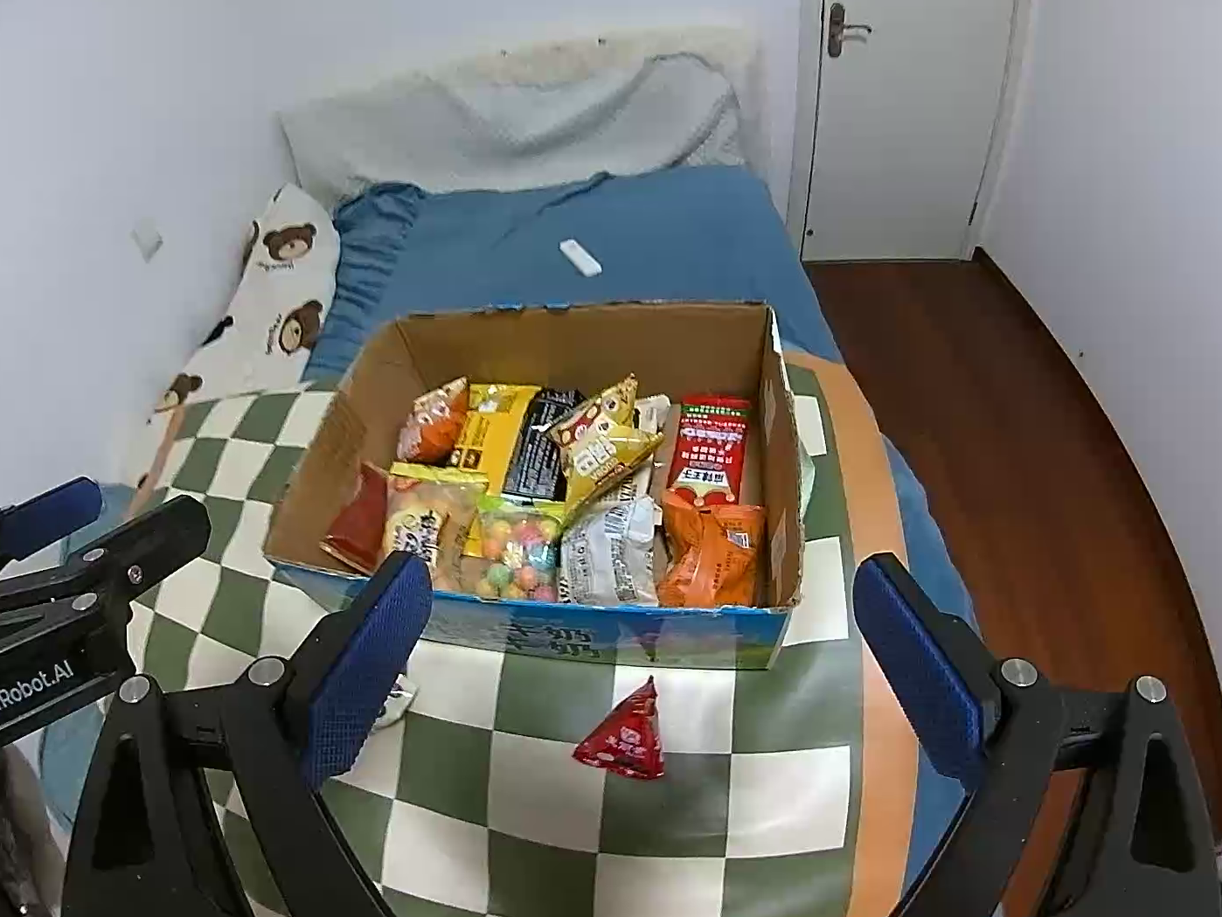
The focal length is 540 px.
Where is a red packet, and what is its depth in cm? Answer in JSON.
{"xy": [627, 748], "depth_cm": 27.7}
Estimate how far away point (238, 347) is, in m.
1.037
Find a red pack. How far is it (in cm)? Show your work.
Position in the image: (710, 452)
Edge pixels: (675, 445), (744, 455)
Size in the image = √((744 - 675)² + (455 - 445)²) = 70 px
Actual size ≈ 5.5 cm
Depth = focal length × actual size / size in the image = 540 × 5.5 / 70 = 42.4 cm
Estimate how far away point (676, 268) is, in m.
1.210
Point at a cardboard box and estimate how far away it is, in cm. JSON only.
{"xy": [680, 350], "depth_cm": 43.8}
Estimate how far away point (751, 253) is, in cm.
123.1
